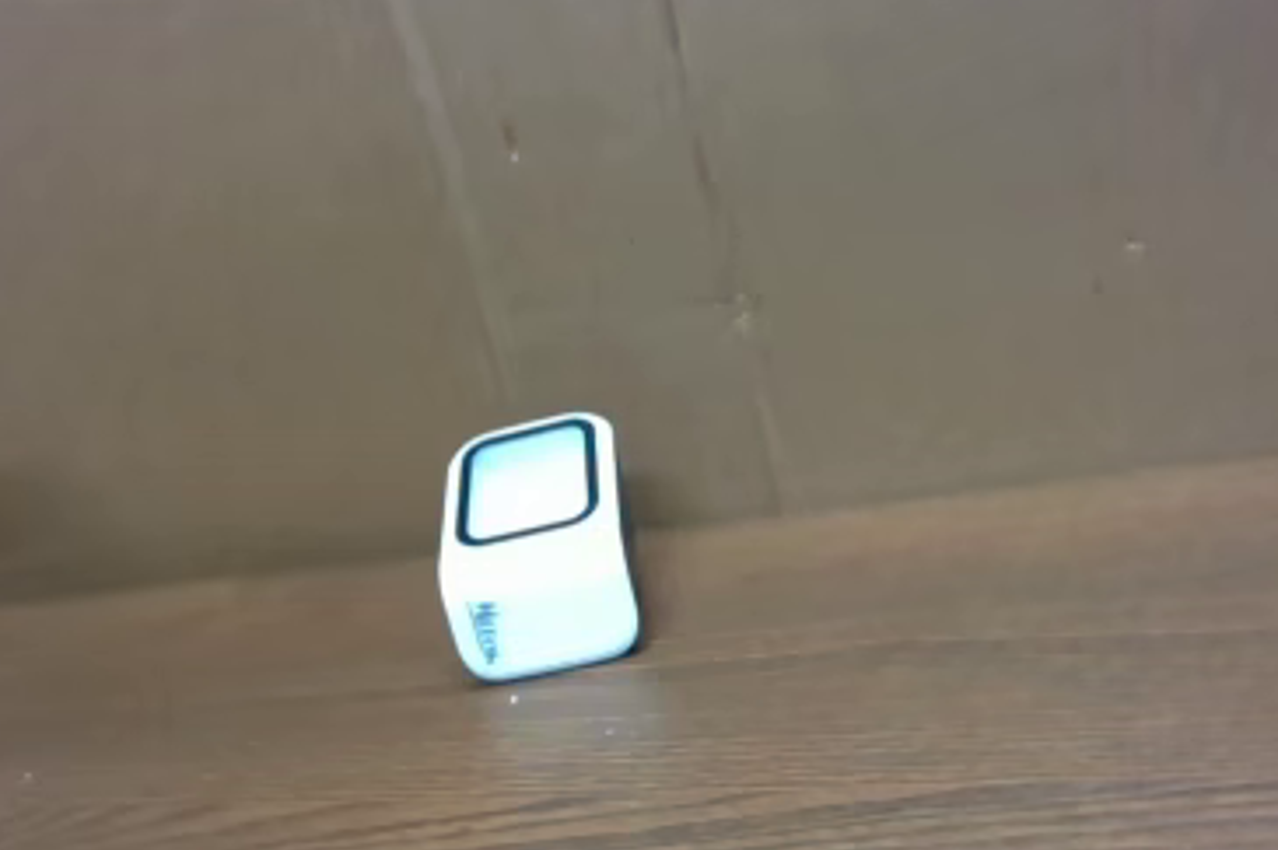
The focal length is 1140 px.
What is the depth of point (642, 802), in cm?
43.7
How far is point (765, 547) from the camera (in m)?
0.62
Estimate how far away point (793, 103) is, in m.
0.55
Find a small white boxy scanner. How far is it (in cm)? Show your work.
Location: (533, 568)
Edge pixels: (443, 561), (624, 534)
Span in pixels = √((624 − 443)² + (561 − 534)²) = 183 px
True span ≈ 8.7 cm
Distance = focal length × true span / span in pixels = 1140 × 8.7 / 183 = 54.2 cm
